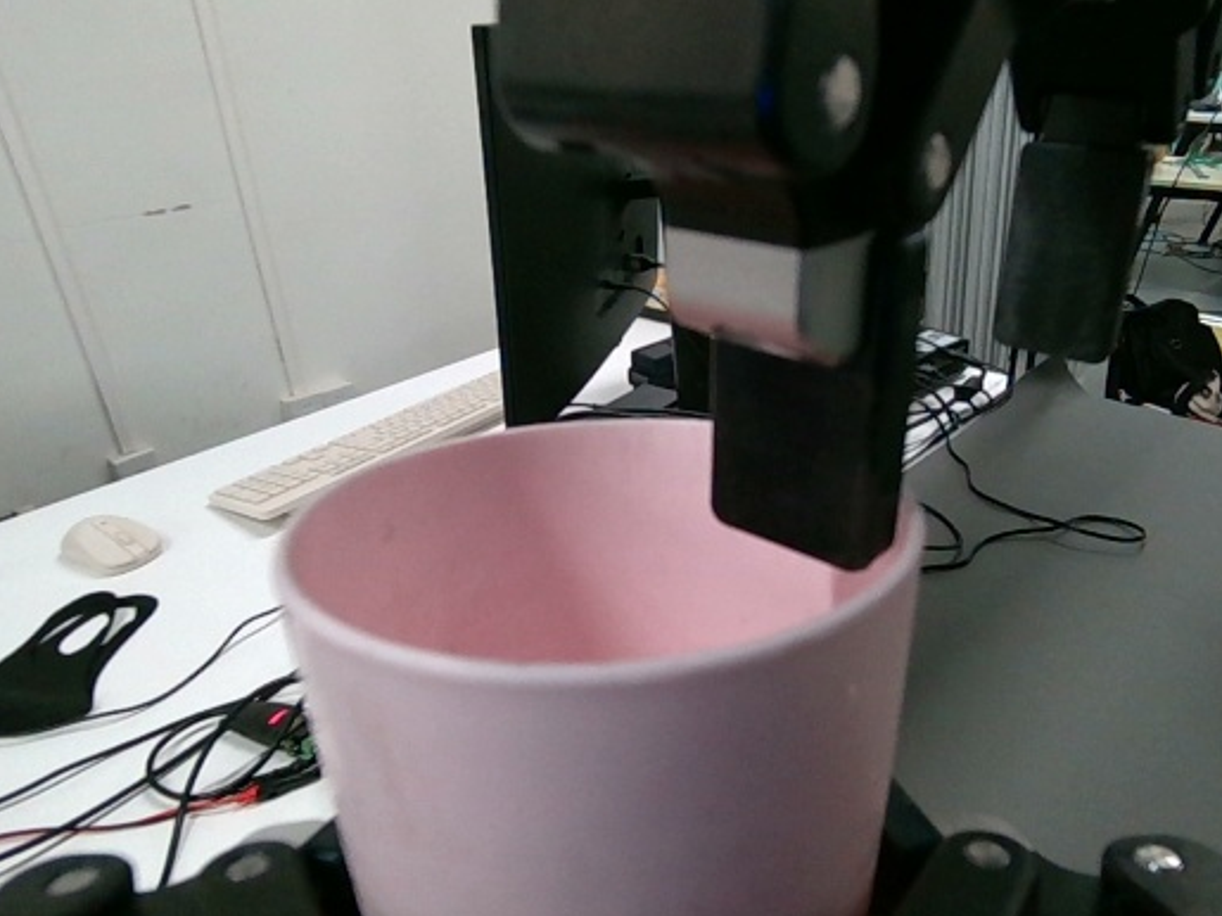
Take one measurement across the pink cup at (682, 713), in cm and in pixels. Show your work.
Physical size ≈ 5.8 cm
Endpoints: (314, 713), (898, 713)
Size in pixels = 898 − 314 = 584 px
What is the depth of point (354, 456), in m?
1.059
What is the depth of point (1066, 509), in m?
0.903
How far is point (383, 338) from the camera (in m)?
2.419
